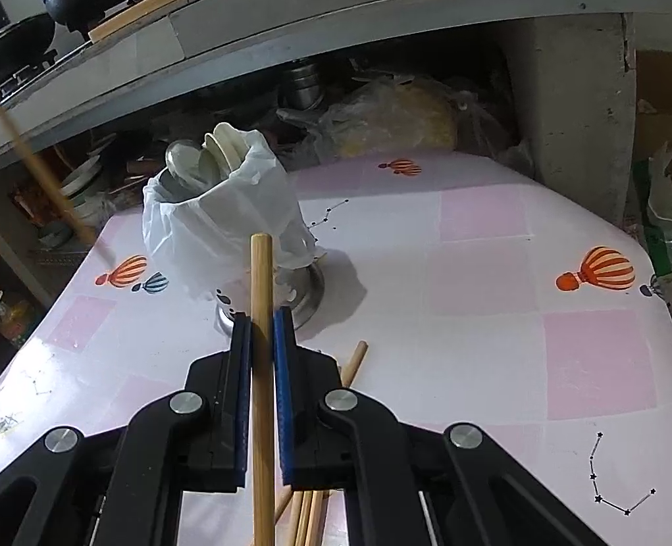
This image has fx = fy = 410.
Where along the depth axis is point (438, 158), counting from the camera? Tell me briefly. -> Looks like 521 millimeters.
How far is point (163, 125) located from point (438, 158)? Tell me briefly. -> Around 739 millimeters.
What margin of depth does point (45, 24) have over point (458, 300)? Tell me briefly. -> By about 307 millimeters.
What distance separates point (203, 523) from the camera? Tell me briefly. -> 260 millimeters.
